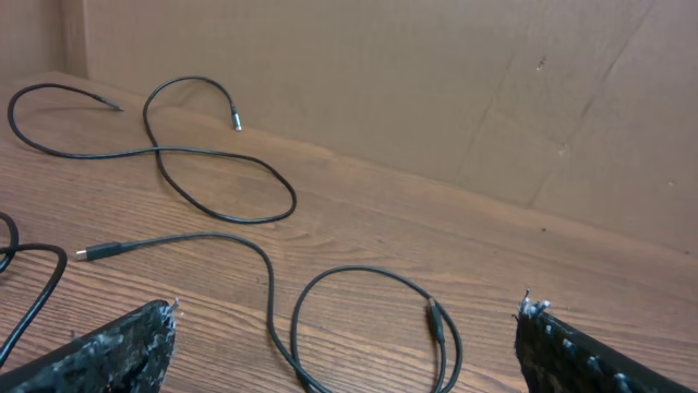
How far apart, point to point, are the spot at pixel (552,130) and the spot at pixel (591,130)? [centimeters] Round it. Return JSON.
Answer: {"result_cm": 6}
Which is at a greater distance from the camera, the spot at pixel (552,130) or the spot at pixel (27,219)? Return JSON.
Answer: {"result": "spot at pixel (552,130)"}
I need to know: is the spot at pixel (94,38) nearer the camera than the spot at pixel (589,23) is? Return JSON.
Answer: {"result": false}
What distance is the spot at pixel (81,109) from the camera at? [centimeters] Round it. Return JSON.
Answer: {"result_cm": 51}
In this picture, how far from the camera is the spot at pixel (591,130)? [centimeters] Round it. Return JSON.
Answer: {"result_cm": 57}
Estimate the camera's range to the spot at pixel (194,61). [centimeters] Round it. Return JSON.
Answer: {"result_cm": 58}
